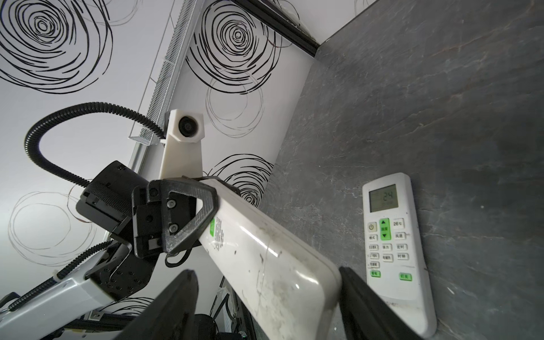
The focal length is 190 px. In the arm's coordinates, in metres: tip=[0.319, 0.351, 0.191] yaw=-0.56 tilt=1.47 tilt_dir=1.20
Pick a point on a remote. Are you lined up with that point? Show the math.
Remote: at (397, 275)
Where the gripper would land, going straight down: (275, 280)
Offset right in the image ~ -0.022 m, ignoring height (the point only appears right of the landing spot because of the viewpoint)
Offset up in the image ~ 0.041 m
Image right, in the arm's axes = (cos(yaw), sin(yaw)) = (cos(-0.56), sin(-0.56)) = (0.847, -0.531)
Image up, in the arm's axes = (-sin(yaw), cos(yaw)) = (0.531, 0.847)
Move = offset right * image right + offset up * image up = -0.022 * (0.847, -0.531) + 0.041 * (0.531, 0.847) = (0.003, 0.046) m
New position = tip + move = (0.319, 0.351) + (0.003, 0.046) = (0.322, 0.397) m
Length of the move = sqrt(0.003**2 + 0.046**2) = 0.046 m
Lined up (within 0.02 m)? 0.046 >= 0.02, so no
